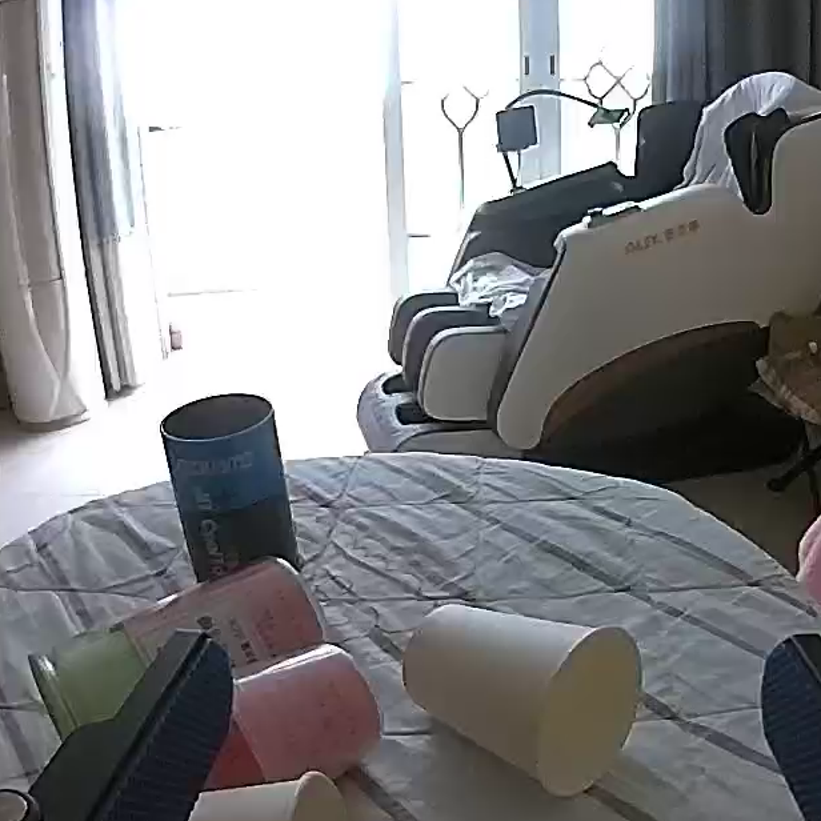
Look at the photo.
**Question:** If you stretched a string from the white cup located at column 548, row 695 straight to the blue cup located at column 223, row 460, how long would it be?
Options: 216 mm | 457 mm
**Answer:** 216 mm

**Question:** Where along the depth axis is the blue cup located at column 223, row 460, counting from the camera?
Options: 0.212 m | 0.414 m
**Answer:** 0.414 m

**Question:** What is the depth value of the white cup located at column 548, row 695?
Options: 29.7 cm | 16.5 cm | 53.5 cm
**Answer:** 29.7 cm

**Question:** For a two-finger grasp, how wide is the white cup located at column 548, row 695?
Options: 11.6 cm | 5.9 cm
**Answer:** 5.9 cm

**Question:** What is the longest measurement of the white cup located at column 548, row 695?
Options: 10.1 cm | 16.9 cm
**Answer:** 10.1 cm

